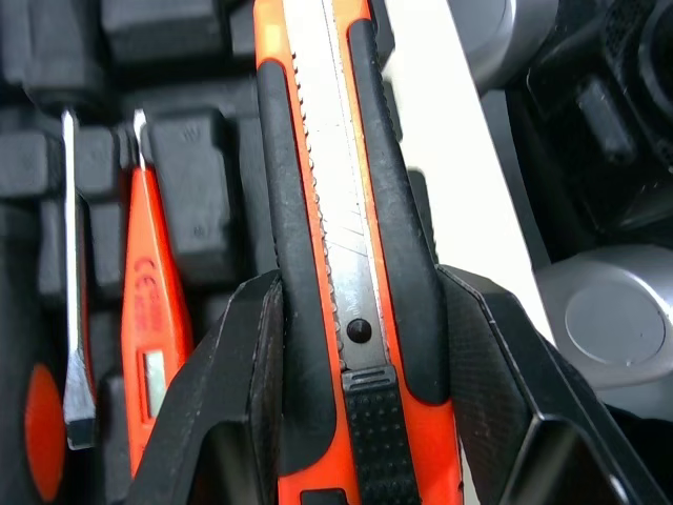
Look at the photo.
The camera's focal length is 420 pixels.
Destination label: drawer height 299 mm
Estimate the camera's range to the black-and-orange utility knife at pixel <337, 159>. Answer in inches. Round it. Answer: 4 in.
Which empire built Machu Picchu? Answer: The Inca Empire
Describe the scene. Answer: A black-and-orange utility knife sits between two black gripper fingers. To the left, a screwdriver and a small orange tester lie on a dark moulded surface, and to the right are a white strip and some grey rounded objects.
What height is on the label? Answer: The label gives a drawer height of 299 mm.
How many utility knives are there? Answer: There is one utility knife.
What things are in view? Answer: I can see a utility knife, a screwdriver, a small tester with a little window, a white strip, some grey rounded objects and black gripper fingers.
